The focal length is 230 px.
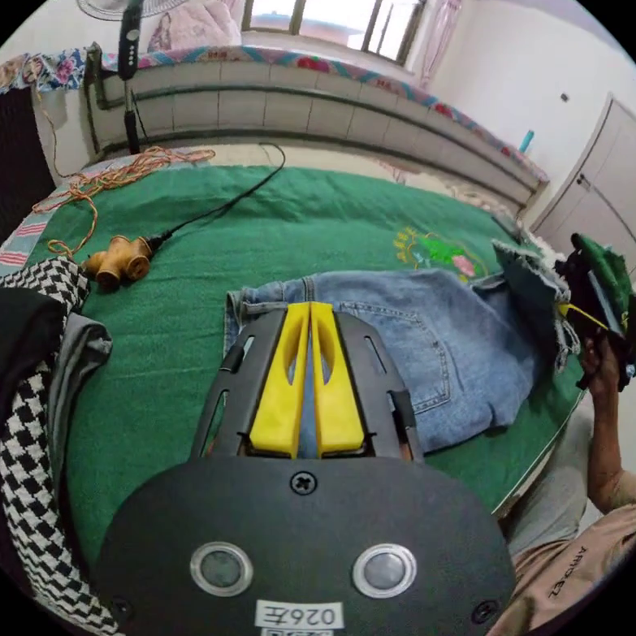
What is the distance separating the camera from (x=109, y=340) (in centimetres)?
21.7

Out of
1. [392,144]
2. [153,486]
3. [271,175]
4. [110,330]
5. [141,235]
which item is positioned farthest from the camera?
[392,144]

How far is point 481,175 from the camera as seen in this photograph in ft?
4.368

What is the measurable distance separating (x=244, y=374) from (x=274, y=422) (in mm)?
22

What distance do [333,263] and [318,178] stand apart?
0.922 feet

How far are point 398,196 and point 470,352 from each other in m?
0.449

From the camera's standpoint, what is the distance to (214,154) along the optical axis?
1.670 ft

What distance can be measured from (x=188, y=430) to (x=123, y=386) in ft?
0.323

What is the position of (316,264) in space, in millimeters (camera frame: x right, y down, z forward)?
(-2, -85, 358)

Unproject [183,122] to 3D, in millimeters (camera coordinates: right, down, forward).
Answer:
(-658, -959, 751)

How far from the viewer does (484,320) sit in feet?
1.155

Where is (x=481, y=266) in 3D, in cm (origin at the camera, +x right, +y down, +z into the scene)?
(42.2, -12.7, 49.6)

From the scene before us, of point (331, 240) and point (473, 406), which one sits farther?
point (331, 240)

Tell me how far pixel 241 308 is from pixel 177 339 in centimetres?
9.1

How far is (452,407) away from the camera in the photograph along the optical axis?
0.256m

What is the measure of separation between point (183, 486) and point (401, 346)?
286mm

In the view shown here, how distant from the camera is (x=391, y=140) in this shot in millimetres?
1069

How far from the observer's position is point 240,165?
47.5 cm

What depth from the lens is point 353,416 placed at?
0.071m

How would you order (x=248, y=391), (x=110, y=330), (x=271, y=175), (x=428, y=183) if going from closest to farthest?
(x=248, y=391), (x=110, y=330), (x=271, y=175), (x=428, y=183)

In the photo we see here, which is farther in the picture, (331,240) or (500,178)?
(500,178)

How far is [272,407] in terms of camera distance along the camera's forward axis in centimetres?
7.3

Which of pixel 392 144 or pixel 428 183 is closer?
pixel 428 183
